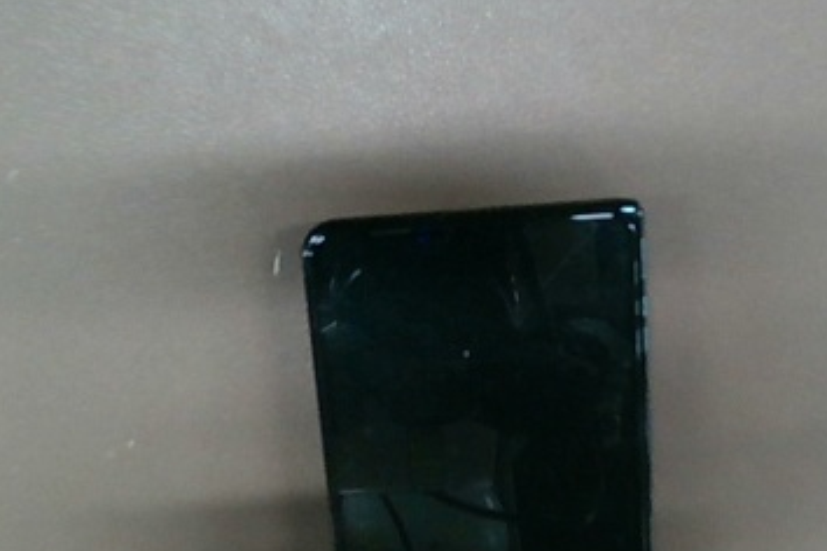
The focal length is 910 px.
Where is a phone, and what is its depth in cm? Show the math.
Position in the image: (480, 339)
Endpoints: (334, 546), (648, 522)
Apparent size = √((648 − 334)² + (546 − 522)²) = 315 px
Physical size ≈ 6.8 cm
Depth = focal length × physical size ÷ apparent size = 910 × 6.8 ÷ 315 = 19.6 cm
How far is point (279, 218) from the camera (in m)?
0.190
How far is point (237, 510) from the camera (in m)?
0.203
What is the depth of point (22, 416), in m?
0.195
